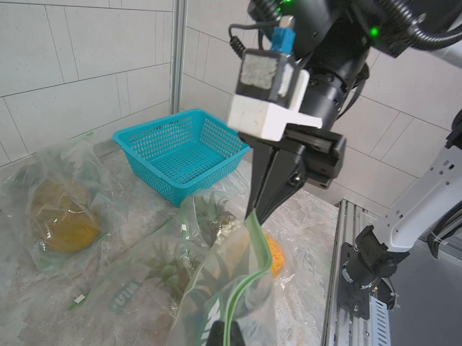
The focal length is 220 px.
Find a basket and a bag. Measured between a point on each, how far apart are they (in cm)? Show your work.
Basket: pixel (183, 149), depth ≈ 75.6 cm
Bag: pixel (60, 204), depth ≈ 36.2 cm
Gap across the image ≈ 21.5 cm
Depth gap = 75.6 − 36.2 = 39.4 cm
Distance = √(gap across the image² + depth gap²) = √(21.5² + 39.4²) = 44.9 cm
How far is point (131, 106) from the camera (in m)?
0.673
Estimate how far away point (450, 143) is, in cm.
33.4
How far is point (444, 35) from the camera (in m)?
0.184
